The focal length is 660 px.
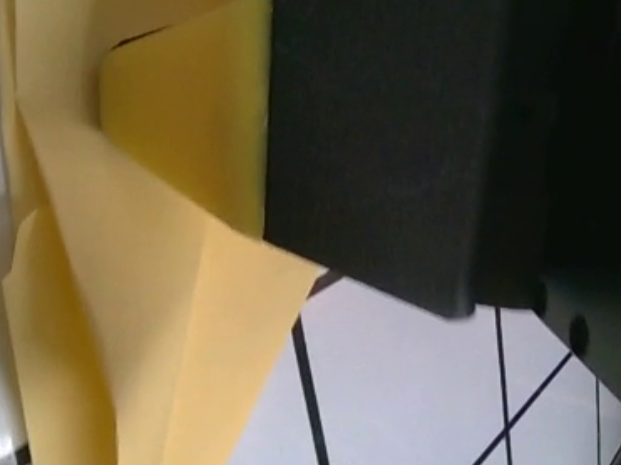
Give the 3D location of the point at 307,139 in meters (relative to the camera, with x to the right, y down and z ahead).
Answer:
(0.000, -0.013, 0.092)

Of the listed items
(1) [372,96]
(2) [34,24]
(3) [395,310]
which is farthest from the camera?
(3) [395,310]

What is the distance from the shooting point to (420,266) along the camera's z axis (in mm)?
92

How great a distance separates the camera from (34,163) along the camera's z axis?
0.11 meters

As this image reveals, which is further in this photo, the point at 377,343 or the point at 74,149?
the point at 377,343

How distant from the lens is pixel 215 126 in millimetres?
97

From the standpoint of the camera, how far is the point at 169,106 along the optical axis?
0.10 metres

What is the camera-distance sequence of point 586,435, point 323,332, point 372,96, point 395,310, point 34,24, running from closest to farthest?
point 372,96, point 34,24, point 323,332, point 395,310, point 586,435

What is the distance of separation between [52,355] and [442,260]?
70 millimetres

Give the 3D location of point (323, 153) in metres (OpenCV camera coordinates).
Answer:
(0.002, -0.011, 0.091)

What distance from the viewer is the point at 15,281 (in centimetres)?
11.1

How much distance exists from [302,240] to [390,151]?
1.8 centimetres

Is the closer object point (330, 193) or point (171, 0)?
point (330, 193)

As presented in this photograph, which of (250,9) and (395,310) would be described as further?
(395,310)

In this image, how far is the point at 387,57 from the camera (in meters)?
0.09

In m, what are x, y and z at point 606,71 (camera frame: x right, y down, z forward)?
(0.042, -0.023, 0.093)

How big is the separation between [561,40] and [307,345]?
0.331 ft

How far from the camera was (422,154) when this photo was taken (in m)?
0.09

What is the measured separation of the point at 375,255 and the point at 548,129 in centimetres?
3.0

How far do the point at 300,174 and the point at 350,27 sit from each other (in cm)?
2.1

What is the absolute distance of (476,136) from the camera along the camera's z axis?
0.283 ft

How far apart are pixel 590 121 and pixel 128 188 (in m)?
0.08

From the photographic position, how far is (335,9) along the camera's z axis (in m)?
0.09
